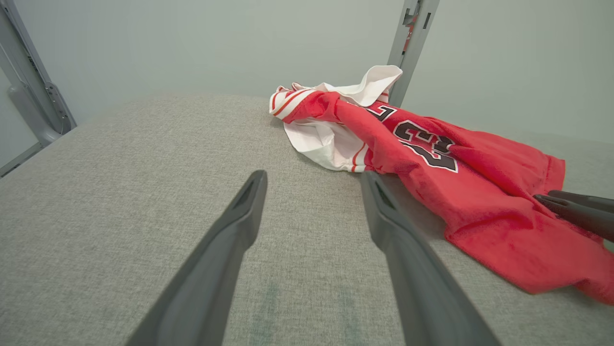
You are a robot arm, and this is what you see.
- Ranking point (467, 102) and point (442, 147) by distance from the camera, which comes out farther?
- Point (467, 102) sits farther back.
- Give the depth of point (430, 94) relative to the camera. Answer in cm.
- The camera is 66.4 centimetres from point (430, 94).
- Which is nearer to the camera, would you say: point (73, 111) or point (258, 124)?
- Point (258, 124), it seems.
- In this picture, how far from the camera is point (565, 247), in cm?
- 17.0 centimetres, roughly.
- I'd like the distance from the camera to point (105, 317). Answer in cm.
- About 13.2 centimetres from the camera.
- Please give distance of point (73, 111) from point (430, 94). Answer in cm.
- Around 110.1 centimetres, point to point.
